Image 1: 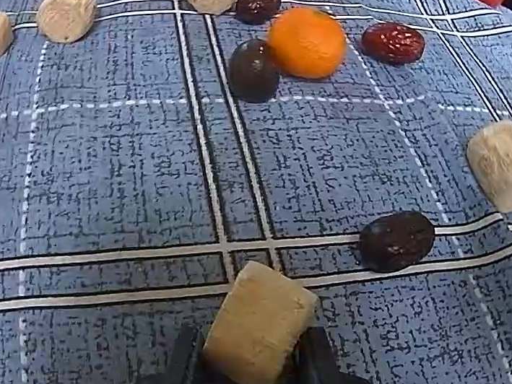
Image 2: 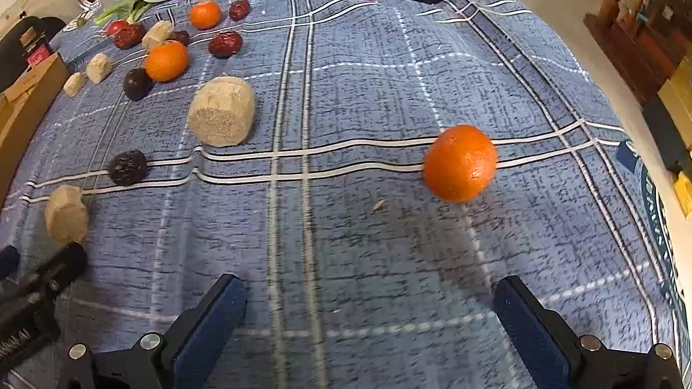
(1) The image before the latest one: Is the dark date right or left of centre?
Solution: right
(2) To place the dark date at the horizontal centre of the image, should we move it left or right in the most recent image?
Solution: right
